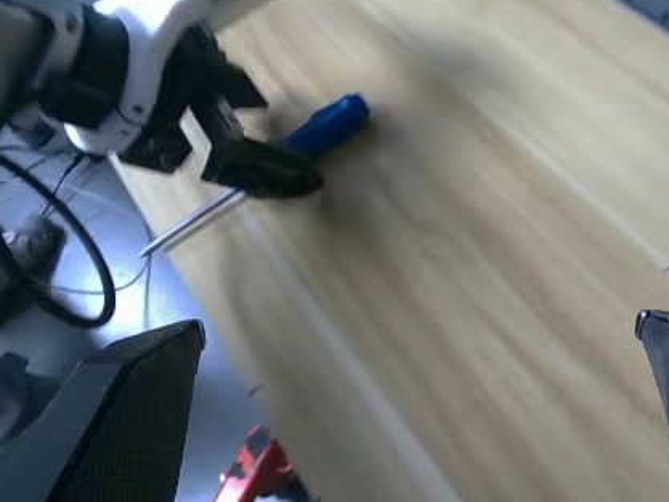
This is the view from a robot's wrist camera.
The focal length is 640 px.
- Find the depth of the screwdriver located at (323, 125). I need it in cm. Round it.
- ~36cm
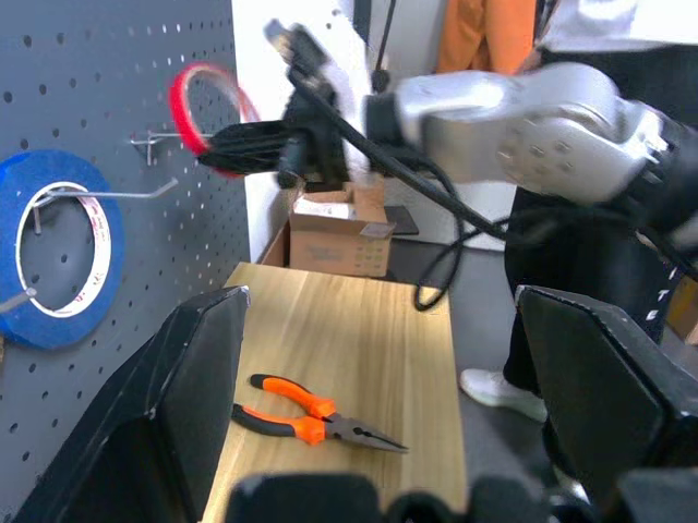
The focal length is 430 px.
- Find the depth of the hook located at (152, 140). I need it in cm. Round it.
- ~34cm
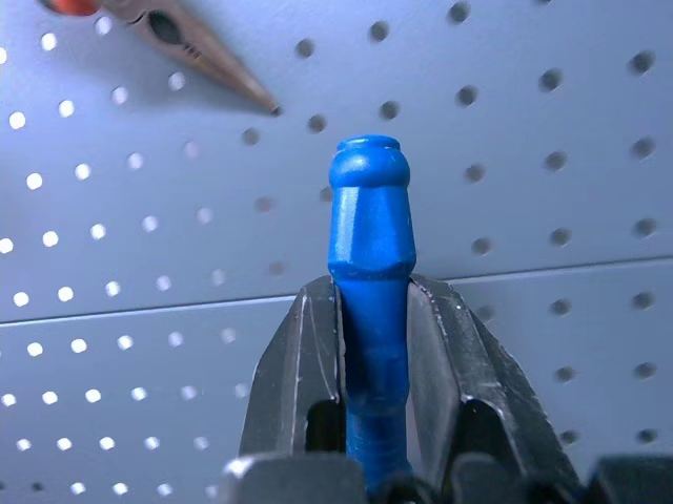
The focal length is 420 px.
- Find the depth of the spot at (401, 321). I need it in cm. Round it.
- ~9cm
